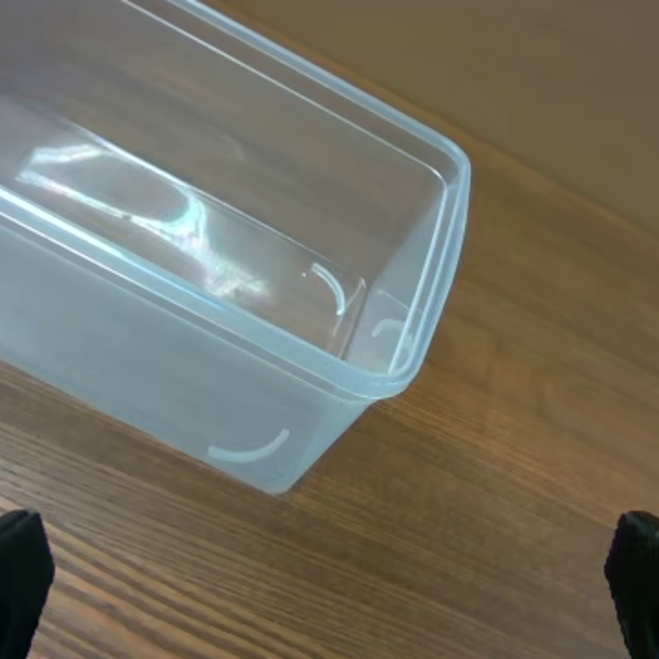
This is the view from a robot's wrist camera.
* **the container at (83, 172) distance from fingertips:** 0.31 metres.
